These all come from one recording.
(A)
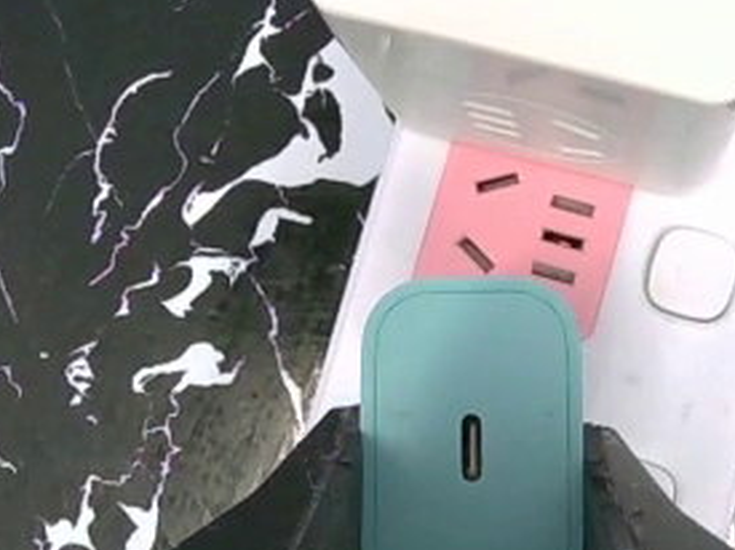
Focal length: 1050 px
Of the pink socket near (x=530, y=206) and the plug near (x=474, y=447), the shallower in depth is the plug.
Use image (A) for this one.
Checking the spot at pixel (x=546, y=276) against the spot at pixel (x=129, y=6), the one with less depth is the spot at pixel (x=546, y=276).
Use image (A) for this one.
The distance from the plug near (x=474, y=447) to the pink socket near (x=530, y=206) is 6.8 cm.
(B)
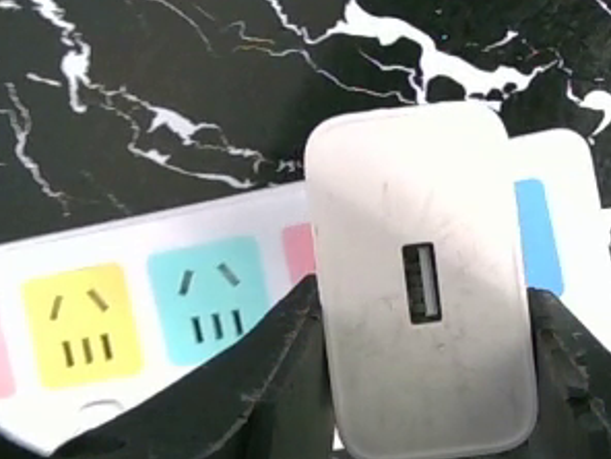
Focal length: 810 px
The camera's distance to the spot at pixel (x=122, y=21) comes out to 27.6 cm.
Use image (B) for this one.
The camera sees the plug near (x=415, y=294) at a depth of 12.0 cm.
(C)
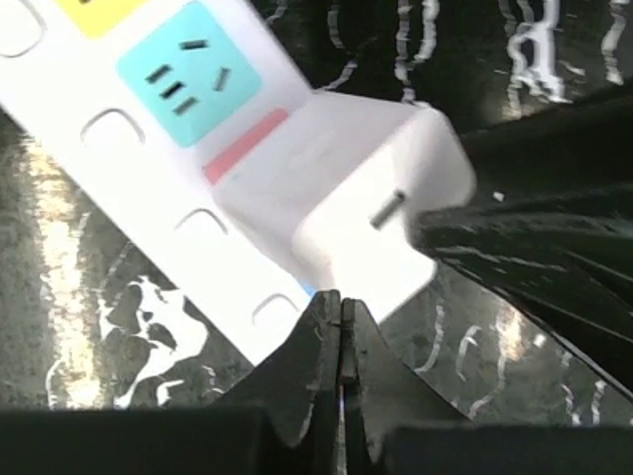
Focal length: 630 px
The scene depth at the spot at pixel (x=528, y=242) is 14.2 cm.
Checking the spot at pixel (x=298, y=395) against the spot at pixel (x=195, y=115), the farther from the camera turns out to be the spot at pixel (x=195, y=115).
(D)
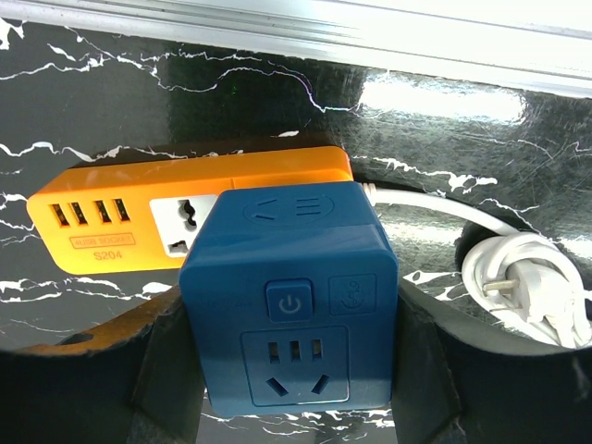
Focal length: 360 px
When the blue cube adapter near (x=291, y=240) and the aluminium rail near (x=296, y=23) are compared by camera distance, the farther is the aluminium rail.
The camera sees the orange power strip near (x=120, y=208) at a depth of 17.4 cm.
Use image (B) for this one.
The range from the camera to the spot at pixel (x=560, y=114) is 23.9 cm.
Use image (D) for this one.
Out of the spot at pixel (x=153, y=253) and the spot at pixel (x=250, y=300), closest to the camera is the spot at pixel (x=250, y=300).
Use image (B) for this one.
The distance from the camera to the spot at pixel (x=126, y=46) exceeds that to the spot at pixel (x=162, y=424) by 19.0 cm.
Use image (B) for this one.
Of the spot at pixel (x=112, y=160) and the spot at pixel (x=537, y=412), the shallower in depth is the spot at pixel (x=537, y=412).
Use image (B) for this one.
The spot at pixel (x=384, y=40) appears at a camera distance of 25.3 cm.
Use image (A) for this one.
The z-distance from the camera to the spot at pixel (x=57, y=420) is 23.1 cm.
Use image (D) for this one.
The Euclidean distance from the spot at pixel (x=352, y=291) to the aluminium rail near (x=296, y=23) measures 12.6 cm.
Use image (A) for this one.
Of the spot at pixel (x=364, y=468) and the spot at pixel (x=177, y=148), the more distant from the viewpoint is the spot at pixel (x=177, y=148).
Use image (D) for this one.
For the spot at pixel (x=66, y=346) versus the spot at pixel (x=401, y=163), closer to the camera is the spot at pixel (x=66, y=346).
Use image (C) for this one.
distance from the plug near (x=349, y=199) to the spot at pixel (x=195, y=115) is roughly 7.2 cm
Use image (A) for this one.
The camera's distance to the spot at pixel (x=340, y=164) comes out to 22.5 cm.
